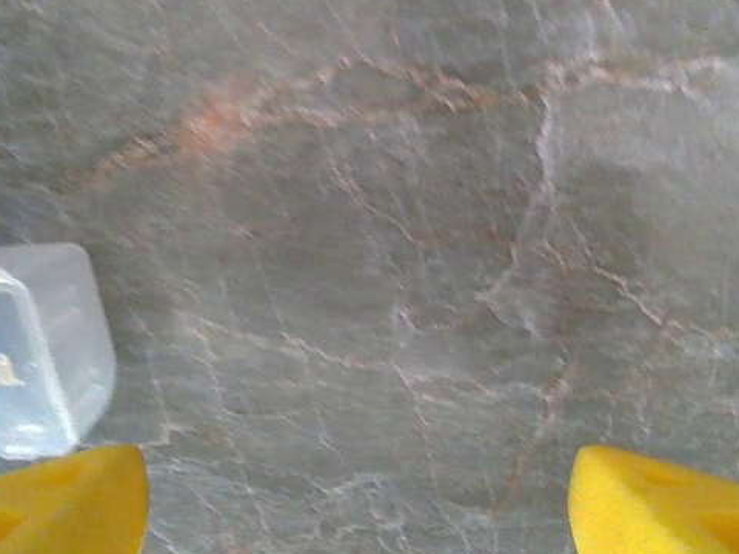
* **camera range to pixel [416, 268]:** 117 millimeters
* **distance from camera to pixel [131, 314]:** 131 millimeters
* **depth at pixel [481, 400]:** 126 millimeters
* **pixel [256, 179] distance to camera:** 115 millimeters
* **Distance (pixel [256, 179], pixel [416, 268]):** 35 millimeters
